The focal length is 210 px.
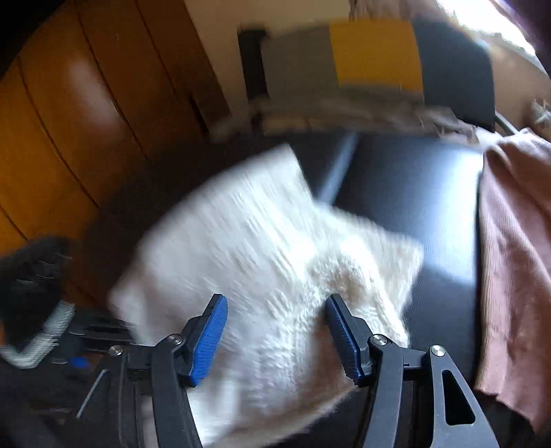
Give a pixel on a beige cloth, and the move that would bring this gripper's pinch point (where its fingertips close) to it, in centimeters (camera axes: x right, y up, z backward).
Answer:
[344, 114], offset (21.9, 41.2, -41.7)

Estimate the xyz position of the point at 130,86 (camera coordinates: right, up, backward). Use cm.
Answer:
(-69.2, 72.6, -64.9)

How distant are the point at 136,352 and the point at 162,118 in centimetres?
116.1

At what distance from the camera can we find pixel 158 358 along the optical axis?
0.06 m

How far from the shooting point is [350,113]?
21.27 inches

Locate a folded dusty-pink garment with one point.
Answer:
(513, 248)

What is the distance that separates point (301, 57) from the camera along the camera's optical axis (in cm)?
65.1

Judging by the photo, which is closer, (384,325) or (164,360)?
(164,360)

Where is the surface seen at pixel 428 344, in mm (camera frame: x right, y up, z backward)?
(125, -87, -118)

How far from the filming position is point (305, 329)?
12.3 centimetres

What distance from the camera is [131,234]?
332 millimetres

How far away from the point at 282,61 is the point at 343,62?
0.984 feet

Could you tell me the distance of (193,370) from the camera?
0.06 meters

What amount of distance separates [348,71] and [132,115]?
0.97 meters

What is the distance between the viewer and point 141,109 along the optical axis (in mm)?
752

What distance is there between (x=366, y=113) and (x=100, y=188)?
43.25 inches

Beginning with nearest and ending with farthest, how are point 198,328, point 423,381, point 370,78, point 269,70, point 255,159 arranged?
1. point 423,381
2. point 198,328
3. point 255,159
4. point 370,78
5. point 269,70

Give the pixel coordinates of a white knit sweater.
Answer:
(262,262)

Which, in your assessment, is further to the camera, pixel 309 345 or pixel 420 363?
pixel 309 345

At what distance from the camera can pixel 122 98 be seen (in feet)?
2.10
